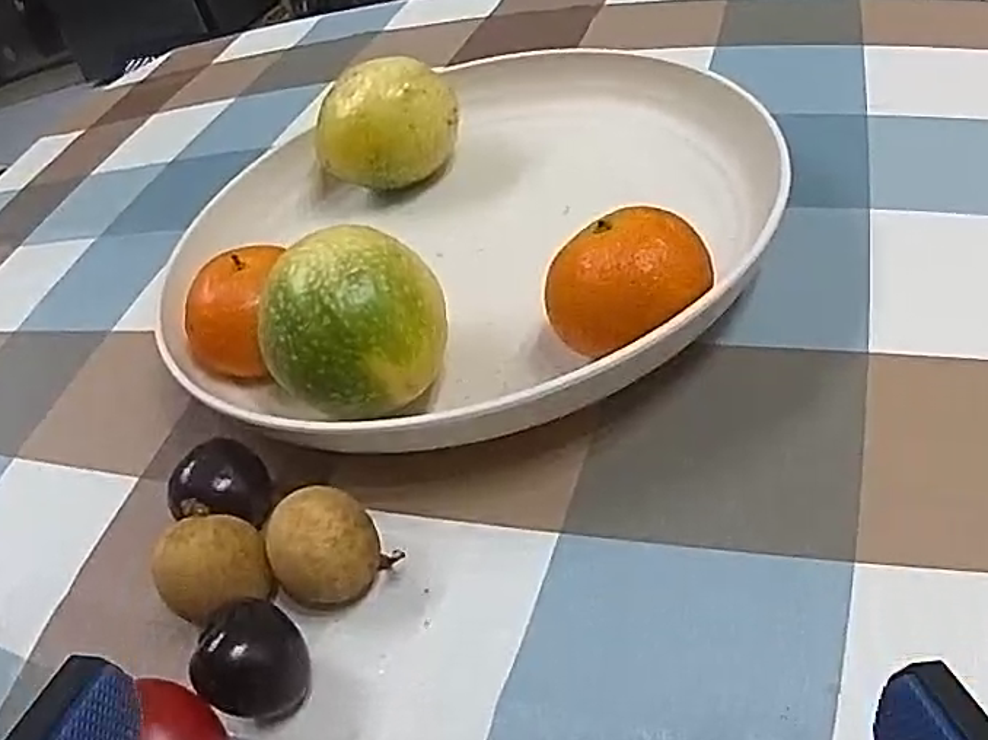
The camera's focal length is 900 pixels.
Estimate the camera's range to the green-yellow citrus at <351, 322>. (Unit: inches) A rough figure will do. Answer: Looks like 9 in.
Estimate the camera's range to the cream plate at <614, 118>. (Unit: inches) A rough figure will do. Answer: Looks like 13 in.
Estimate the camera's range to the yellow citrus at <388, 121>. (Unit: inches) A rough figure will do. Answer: Looks like 12 in.
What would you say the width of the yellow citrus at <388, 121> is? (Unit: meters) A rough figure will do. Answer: Just about 0.05 m.
